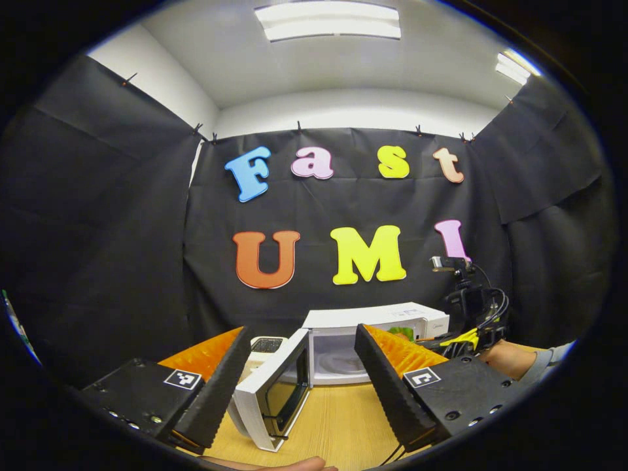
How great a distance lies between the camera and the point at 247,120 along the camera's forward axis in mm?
1596

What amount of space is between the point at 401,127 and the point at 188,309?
181.1 centimetres

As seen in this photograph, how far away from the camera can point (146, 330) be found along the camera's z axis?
55.3cm

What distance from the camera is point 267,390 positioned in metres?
0.202

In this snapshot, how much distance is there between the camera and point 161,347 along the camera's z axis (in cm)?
59.0

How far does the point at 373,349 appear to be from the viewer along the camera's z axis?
10.9cm

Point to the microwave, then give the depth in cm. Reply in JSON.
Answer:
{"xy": [375, 321], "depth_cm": 49.2}

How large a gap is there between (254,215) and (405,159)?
35.51 inches

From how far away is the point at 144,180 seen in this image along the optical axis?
65.9 centimetres

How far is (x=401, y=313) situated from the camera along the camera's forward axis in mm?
536

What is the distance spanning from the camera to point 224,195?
0.973 m

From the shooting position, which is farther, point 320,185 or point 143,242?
point 320,185

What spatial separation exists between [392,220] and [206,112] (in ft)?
6.413

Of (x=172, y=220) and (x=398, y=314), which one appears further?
(x=172, y=220)

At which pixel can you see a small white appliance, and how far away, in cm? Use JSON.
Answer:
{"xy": [267, 344], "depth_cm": 51.4}

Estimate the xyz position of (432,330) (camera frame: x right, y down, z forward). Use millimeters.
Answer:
(302, 267, 415)

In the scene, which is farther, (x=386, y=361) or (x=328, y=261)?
(x=328, y=261)

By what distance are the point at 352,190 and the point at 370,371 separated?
0.988 meters

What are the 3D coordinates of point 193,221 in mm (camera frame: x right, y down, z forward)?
(-589, -80, 900)
